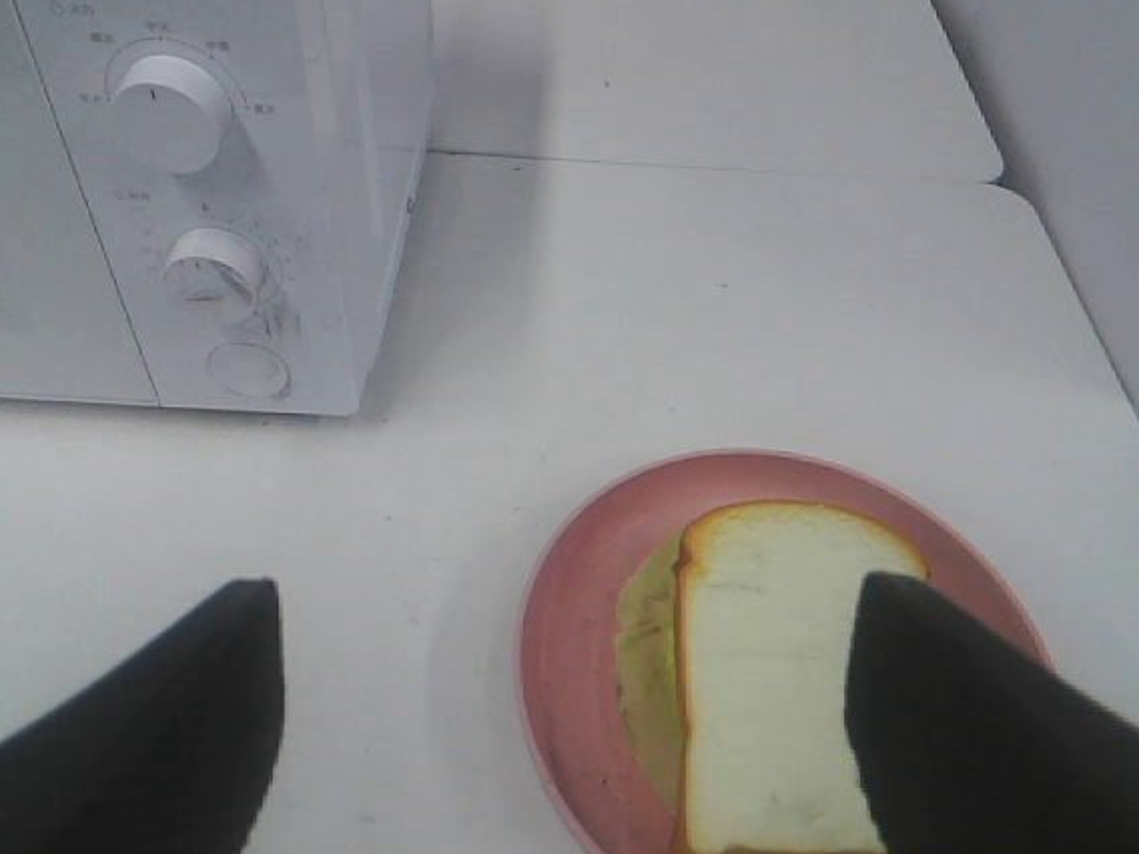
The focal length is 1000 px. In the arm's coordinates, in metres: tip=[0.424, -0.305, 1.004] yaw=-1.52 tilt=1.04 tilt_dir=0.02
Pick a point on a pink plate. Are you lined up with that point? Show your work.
Pink plate: at (596, 786)
Going straight down, the gripper lands: below the picture
Offset right in the picture ~ 0.033 m
Offset up in the picture ~ 0.067 m
Picture right, in the arm's axes = (cos(yaw), sin(yaw)) = (cos(-1.52), sin(-1.52)) = (0.051, -0.999)
Picture up, in the arm's axes = (-sin(yaw), cos(yaw)) = (0.999, 0.051)
Move = offset right * picture right + offset up * picture up = 0.033 * (0.051, -0.999) + 0.067 * (0.999, 0.051) = (0.069, -0.030) m
New position = tip + move = (0.424, -0.305) + (0.069, -0.030) = (0.493, -0.335) m
Distance to move = sqrt(0.069**2 + (-0.030)**2) = 0.075 m
Lined up (within 0.02 m)? 0.075 >= 0.02, so no
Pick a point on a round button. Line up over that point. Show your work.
Round button: at (173, 111)
Going straight down, the gripper lands: below the picture
Offset right in the picture ~ -0.121 m
Offset up in the picture ~ 0.233 m
Picture right, in the arm's axes = (cos(yaw), sin(yaw)) = (cos(-1.52), sin(-1.52)) = (0.051, -0.999)
Picture up, in the arm's axes = (-sin(yaw), cos(yaw)) = (0.999, 0.051)
Move = offset right * picture right + offset up * picture up = -0.121 * (0.051, -0.999) + 0.233 * (0.999, 0.051) = (0.227, 0.133) m
New position = tip + move = (0.424, -0.305) + (0.227, 0.133) = (0.651, -0.172) m
Distance to move = sqrt(0.227**2 + 0.133**2) = 0.263 m
Lined up already (within 0.02 m)? 0.263 >= 0.02, so no
